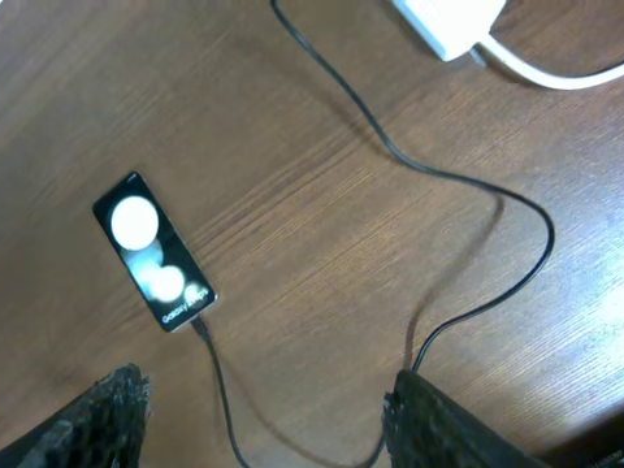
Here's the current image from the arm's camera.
Turn this picture through a half turn: is the charger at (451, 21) then on the left or right of it?
=> Left.
If the phone slid into the charger, which way would the charger get knocked from the camera's view, right or left?
=> Right.
If you covered the left half of this photo with your hand, would most of the phone still be visible?
=> No.
